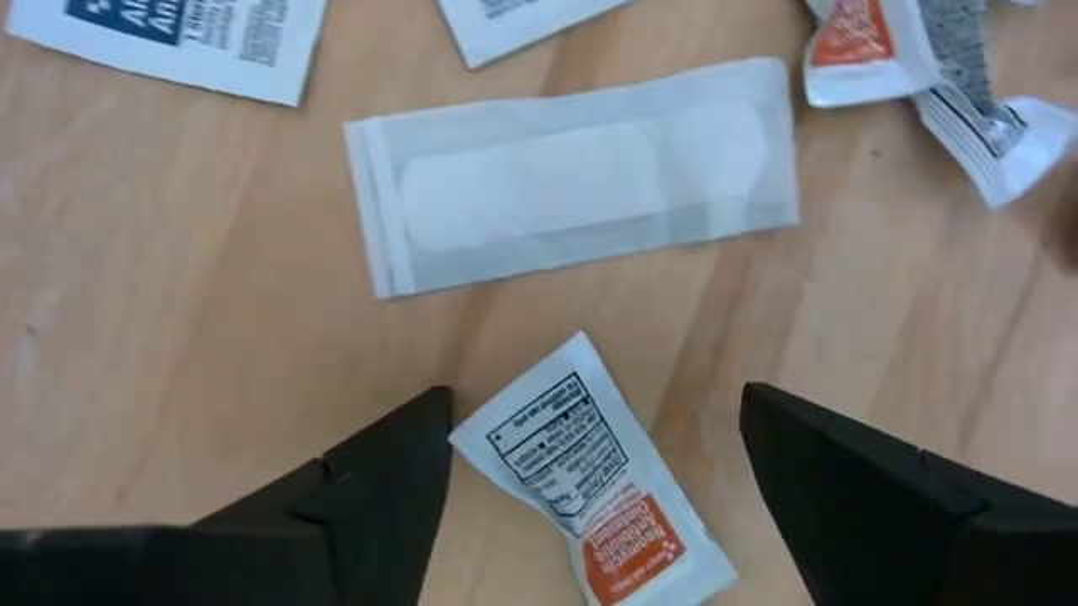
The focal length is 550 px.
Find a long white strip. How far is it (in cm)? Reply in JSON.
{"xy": [573, 177], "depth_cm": 10.7}
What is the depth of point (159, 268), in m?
0.100
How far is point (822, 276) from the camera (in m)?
0.116
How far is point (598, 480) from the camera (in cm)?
11.2
